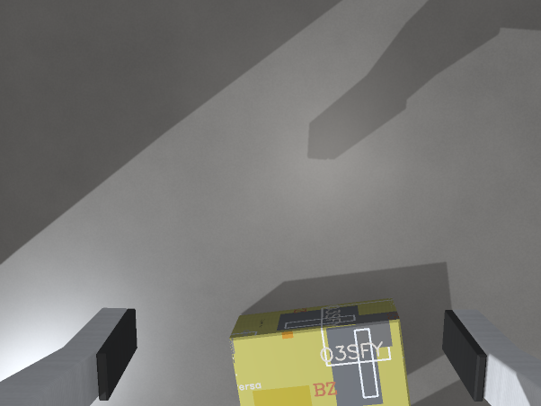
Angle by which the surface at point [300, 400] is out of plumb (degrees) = 90
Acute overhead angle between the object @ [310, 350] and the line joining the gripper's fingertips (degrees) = 9
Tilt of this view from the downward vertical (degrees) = 11
